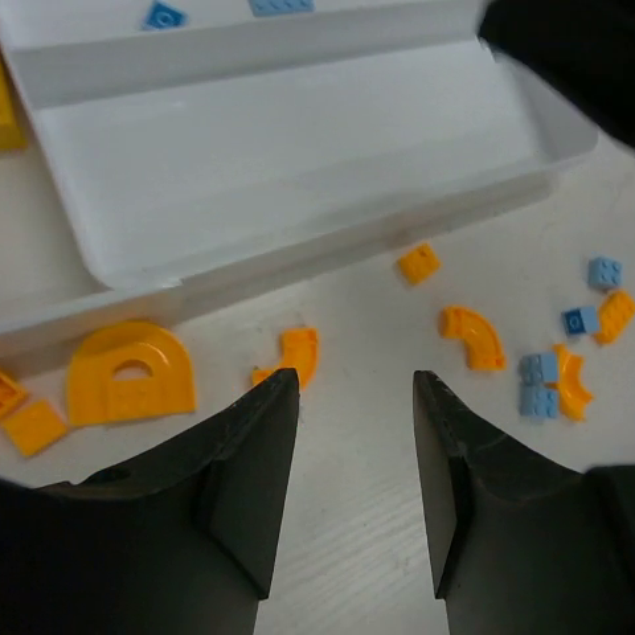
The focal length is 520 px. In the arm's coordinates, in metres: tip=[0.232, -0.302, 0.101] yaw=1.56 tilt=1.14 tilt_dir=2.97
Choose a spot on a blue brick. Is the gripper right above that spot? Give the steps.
Blue brick: pixel (540, 402)
Where the gripper would land: (299, 404)
Gap right in the picture ≈ 0.128 m
Gap up in the picture ≈ 0.002 m
Picture right, in the arm's axes = (cos(yaw), sin(yaw)) = (cos(1.56), sin(1.56)) = (0.011, 1.000)
Picture up, in the arm's axes = (-sin(yaw), cos(yaw)) = (-1.000, 0.011)
Move = gap right × picture right + gap up × picture up = 0.128 × (0.011, 1.000) + 0.002 × (-1.000, 0.011) = (-0.001, 0.128) m
New position = tip + move = (0.232, -0.302) + (-0.001, 0.128) = (0.231, -0.174) m
Length of the move = √((-0.001)² + 0.128²) = 0.128 m
Lined up (within 0.02 m)? 0.128 ≥ 0.02, so no
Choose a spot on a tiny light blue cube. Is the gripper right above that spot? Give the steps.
Tiny light blue cube: pixel (605, 270)
Where the gripper would land: (299, 404)
Gap right in the picture ≈ 0.178 m
Gap up in the picture ≈ 0.082 m
Picture right, in the arm's axes = (cos(yaw), sin(yaw)) = (cos(1.56), sin(1.56)) = (0.011, 1.000)
Picture up, in the arm's axes = (-sin(yaw), cos(yaw)) = (-1.000, 0.011)
Move = gap right × picture right + gap up × picture up = 0.178 × (0.011, 1.000) + 0.082 × (-1.000, 0.011) = (-0.080, 0.179) m
New position = tip + move = (0.232, -0.302) + (-0.080, 0.179) = (0.152, -0.123) m
Length of the move = √((-0.080)² + 0.179²) = 0.196 m
Lined up (within 0.02 m)? 0.196 ≥ 0.02, so no
